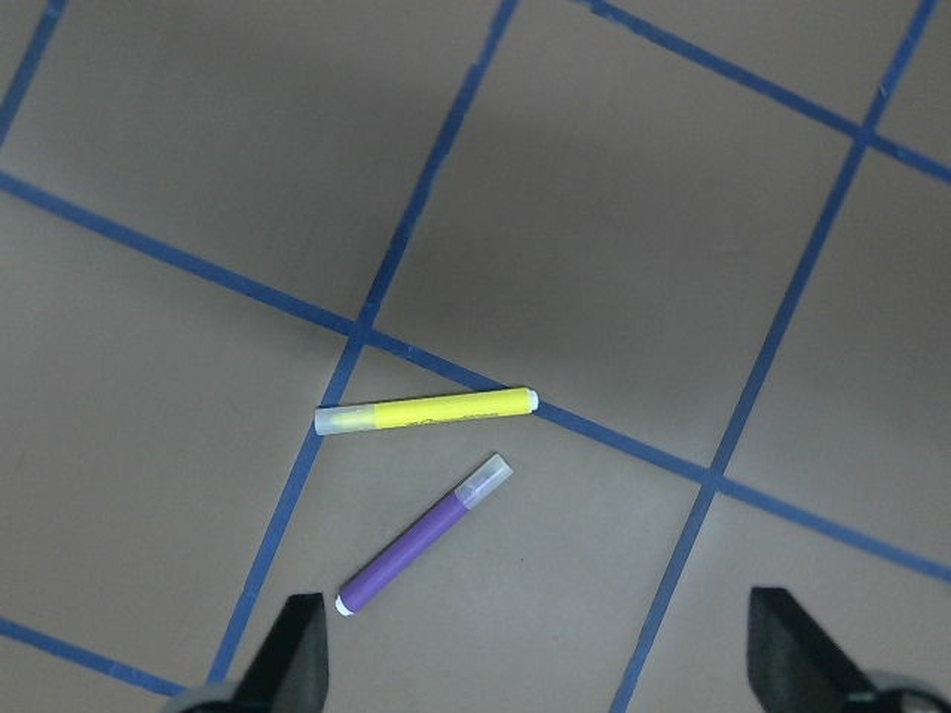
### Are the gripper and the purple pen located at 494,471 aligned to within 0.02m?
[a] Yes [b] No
b

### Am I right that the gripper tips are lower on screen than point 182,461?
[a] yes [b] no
a

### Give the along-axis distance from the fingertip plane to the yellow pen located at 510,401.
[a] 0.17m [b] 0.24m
b

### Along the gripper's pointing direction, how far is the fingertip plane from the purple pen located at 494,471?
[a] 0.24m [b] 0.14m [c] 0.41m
a

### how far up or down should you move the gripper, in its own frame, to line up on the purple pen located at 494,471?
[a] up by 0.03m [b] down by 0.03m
b

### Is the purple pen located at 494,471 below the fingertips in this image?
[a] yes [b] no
b

